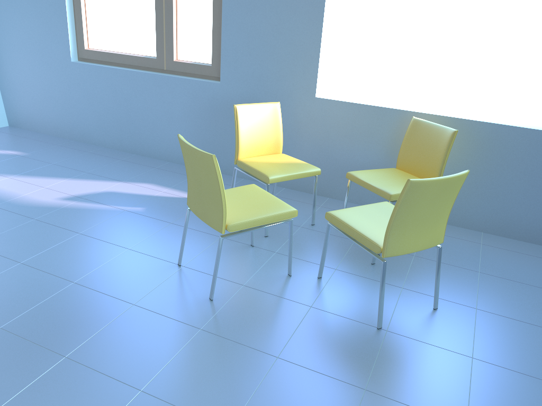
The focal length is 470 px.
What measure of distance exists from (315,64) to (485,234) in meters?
1.59

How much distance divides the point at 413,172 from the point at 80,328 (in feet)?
6.73

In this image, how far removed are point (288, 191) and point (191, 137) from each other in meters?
0.93

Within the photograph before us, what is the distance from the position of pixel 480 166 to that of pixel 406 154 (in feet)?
1.57

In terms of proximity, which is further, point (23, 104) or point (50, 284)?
point (23, 104)

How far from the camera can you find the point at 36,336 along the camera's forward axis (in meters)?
1.87

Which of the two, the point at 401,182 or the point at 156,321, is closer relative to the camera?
the point at 156,321

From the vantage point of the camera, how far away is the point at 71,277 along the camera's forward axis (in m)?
2.27

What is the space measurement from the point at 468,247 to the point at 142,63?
2.82 meters

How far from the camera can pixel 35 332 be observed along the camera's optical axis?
1.89 m

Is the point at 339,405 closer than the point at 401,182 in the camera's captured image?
Yes

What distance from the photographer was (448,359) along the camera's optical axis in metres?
1.91

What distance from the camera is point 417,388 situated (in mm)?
1746

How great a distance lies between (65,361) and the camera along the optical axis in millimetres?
1750

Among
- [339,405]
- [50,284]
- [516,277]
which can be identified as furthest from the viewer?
[516,277]

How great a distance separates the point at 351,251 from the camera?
2.70 meters

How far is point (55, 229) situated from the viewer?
2.71 m

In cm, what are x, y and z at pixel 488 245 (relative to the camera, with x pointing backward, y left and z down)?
(-290, -134, 26)

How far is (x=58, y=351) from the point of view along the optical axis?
1799 millimetres

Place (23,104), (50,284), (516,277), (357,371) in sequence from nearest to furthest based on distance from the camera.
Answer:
(357,371), (50,284), (516,277), (23,104)

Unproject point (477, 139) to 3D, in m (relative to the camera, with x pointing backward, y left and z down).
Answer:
(-2.91, -1.28, -0.39)

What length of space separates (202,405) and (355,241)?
956mm

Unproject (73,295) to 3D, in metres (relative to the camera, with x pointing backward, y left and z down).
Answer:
(-2.13, 0.90, 0.42)
